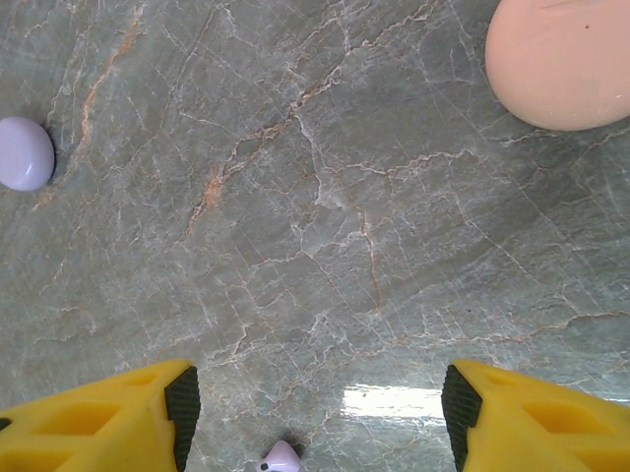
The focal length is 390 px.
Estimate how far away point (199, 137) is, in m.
0.195
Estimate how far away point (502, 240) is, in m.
0.134
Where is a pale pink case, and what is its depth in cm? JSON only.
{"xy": [566, 59], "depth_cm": 10.2}
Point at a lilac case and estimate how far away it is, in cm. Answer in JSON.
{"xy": [22, 154], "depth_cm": 24.9}
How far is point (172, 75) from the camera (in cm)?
19.8
